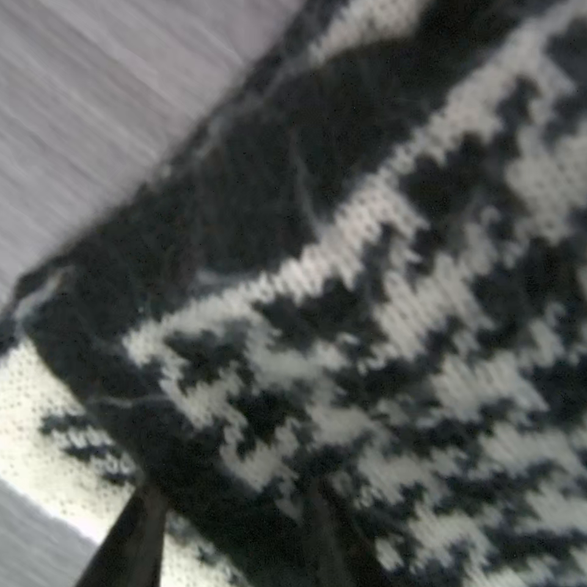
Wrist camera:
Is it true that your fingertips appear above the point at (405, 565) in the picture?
Yes.
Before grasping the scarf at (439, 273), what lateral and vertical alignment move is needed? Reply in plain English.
Roughly 3.4cm right and 5.3cm up.
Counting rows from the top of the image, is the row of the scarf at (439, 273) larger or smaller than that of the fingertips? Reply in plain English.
The row number is smaller for the scarf at (439, 273).
